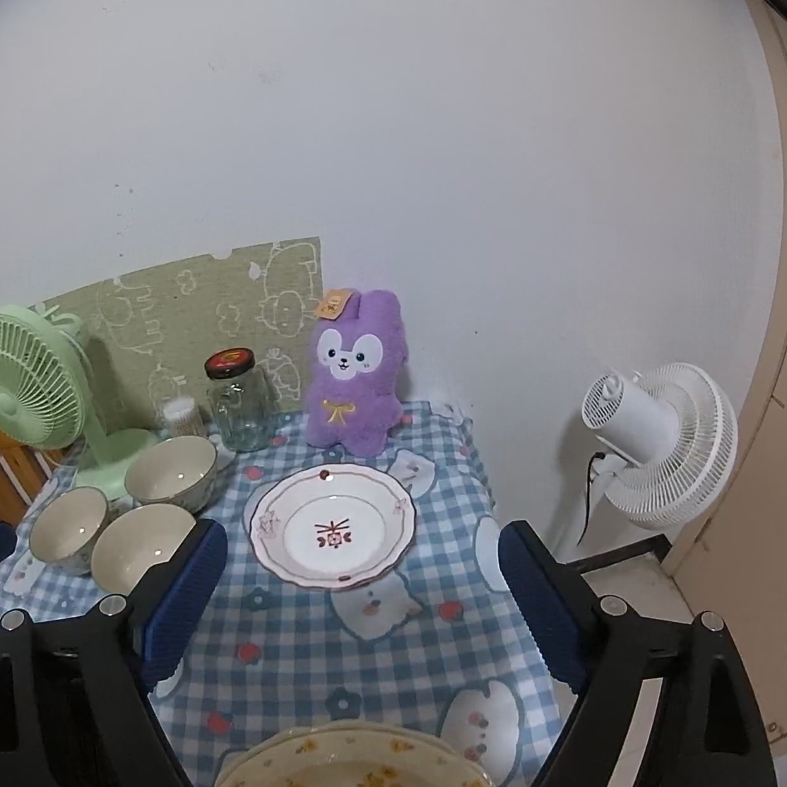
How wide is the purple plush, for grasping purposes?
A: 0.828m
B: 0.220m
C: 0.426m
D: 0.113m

D: 0.113m

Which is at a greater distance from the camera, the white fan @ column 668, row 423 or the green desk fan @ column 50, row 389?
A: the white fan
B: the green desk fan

A: the white fan

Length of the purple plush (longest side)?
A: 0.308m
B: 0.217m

B: 0.217m

